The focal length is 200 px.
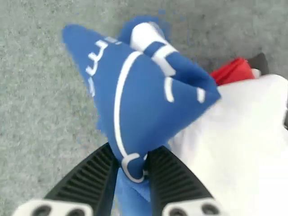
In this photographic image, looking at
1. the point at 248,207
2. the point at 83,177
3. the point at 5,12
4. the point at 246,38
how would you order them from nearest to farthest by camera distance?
the point at 83,177 → the point at 248,207 → the point at 246,38 → the point at 5,12

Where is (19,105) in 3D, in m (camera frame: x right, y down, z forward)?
(-0.181, -0.004, 0.288)

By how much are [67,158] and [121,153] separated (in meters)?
0.200

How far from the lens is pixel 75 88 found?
0.918 feet

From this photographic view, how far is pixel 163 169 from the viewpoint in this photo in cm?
10.1

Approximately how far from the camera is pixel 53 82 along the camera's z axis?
28.3cm

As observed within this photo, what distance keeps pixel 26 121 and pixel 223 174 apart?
0.865ft

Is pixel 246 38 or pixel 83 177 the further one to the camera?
pixel 246 38

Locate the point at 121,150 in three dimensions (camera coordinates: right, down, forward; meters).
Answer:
(-0.014, 0.023, 0.109)

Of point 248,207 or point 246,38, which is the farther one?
point 246,38

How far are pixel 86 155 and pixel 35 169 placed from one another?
3.00 inches

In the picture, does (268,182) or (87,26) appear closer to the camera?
(268,182)

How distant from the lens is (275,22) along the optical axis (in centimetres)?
25.4

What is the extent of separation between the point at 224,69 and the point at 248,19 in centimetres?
8.5

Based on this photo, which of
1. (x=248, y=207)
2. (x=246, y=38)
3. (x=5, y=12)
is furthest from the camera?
(x=5, y=12)

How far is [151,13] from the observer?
10.63 inches

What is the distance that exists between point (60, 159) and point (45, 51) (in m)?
0.150

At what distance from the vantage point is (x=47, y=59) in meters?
0.284

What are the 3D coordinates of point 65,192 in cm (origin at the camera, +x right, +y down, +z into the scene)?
(-3.3, 3.3, 8.1)

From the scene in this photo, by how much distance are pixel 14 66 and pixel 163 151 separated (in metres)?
0.276

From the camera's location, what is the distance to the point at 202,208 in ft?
0.239

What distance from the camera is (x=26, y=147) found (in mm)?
286

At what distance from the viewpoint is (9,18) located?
0.291 meters
